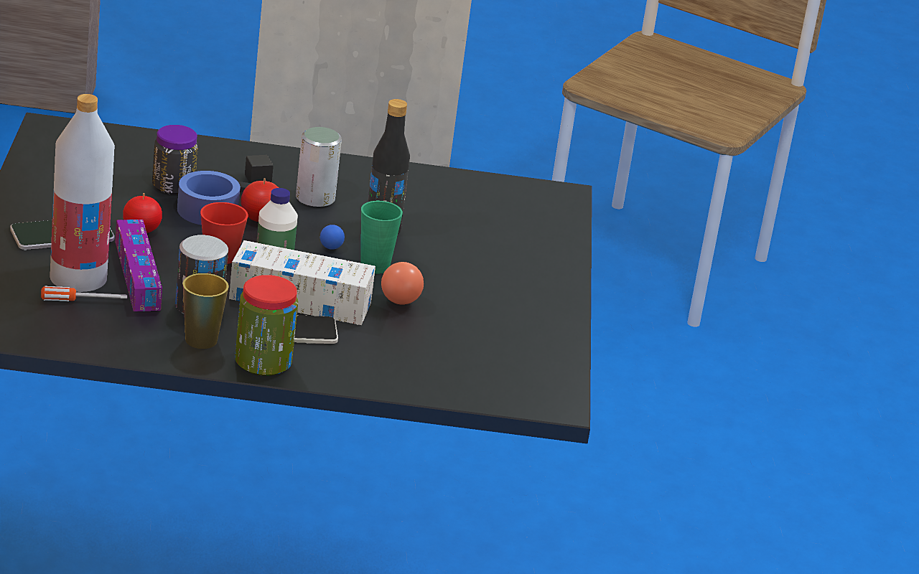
Is the jar located at (174,156) less than 3m away from where the picture was taken?
No
Is pixel (535,240) less than 2m away from where the picture was taken?
No
Is the can located at (318,167) less than 10m away from where the picture was taken?
Yes
